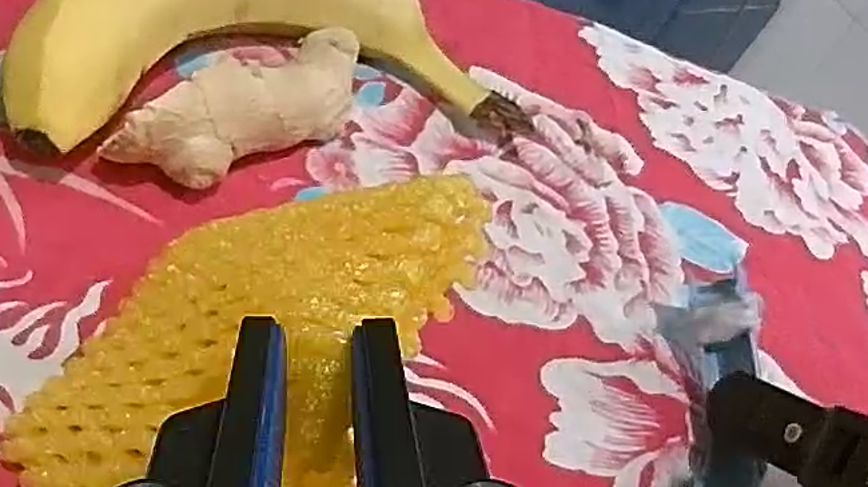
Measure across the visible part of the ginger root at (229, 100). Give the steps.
Real span ≈ 2.7 cm
Edges: (213, 61), (253, 154)
Span in the image = √((253 − 213)² + (154 − 61)²) = 101 px
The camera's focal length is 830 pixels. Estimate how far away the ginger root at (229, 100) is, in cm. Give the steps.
Depth = focal length × real span / span in the image = 830 × 2.7 / 101 = 22.2 cm
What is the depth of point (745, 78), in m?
1.321
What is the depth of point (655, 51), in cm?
35.5
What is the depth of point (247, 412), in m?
0.092
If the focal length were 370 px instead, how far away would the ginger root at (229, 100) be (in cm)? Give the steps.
Depth = focal length × real span / span in the image = 370 × 2.7 / 101 = 9.9 cm
